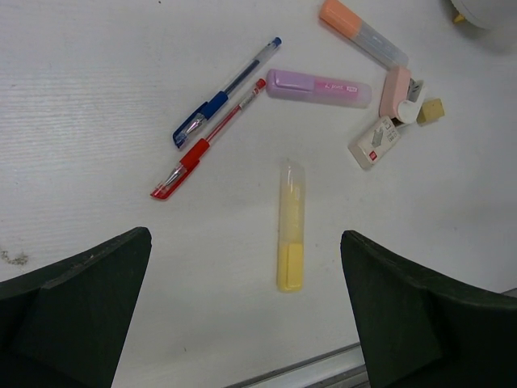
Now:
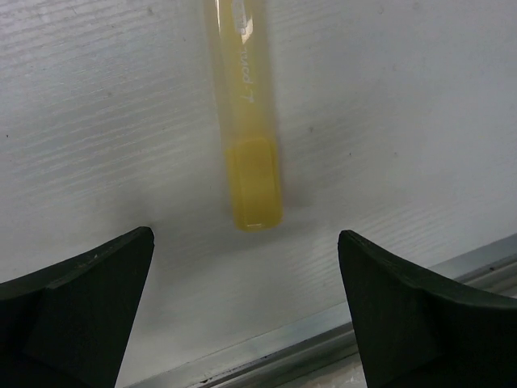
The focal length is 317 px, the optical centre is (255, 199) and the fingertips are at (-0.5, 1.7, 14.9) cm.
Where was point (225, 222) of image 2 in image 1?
[273, 286]
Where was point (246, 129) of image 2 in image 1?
[293, 239]
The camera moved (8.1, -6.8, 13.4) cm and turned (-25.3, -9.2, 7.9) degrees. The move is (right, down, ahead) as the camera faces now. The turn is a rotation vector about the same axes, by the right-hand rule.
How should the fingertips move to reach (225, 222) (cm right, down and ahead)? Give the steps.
Match in image 1: (273, 286)
Lens distortion: small
With the camera's turn undone = (273, 286) rotated by (25.3, 9.2, -7.9) degrees = (327, 137)
Parallax in x = 327 - 225 = 102 px
Pixels from centre = 327 - 255 = 72 px
Depth = (focal length * move right - pixels from centre * move ahead) / parallax = (317 * 8.1 - 72 * 13.4) / 102 = (2567.7 - 964.8) / 102 = 1602.9 / 102 = 15.7 cm
Right of the camera = (x - centre x) * depth / focal length = (225 - 255) * 15.7 / 317 = -1.5 cm
Down from the camera = (y - centre y) * depth / focal length = (222 - 199) * 15.7 / 317 = 1.1 cm
From the fingertips = (right, down, depth) - fingertips = (-1.5, 1.1, 15.7) - (-0.5, 1.7, 14.9) = (-1.0, -0.6, 0.8) cm
Would closing now pinch that exact spot? maybe
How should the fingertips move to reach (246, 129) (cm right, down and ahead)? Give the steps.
Match in image 1: (293, 239)
Lens distortion: small
With the camera's turn undone = (293, 239) rotated by (25.3, 9.2, -7.9) degrees = (345, 84)
Parallax in x = 345 - 246 = 99 px
Pixels from centre = 345 - 255 = 90 px
Depth = (focal length * move right - pixels from centre * move ahead) / parallax = (317 * 8.1 - 90 * 13.4) / 99 = (2567.7 - 1206) / 99 = 1361.7 / 99 = 13.8 cm
Right of the camera = (x - centre x) * depth / focal length = (246 - 255) * 13.8 / 317 = -0.4 cm
Down from the camera = (y - centre y) * depth / focal length = (129 - 199) * 13.8 / 317 = -3.0 cm
From the fingertips = (right, down, depth) - fingertips = (-0.4, -3.0, 13.8) - (-0.5, 1.7, 14.9) = (0.1, -4.7, -1.1) cm
Would closing now pinch that exact spot? no
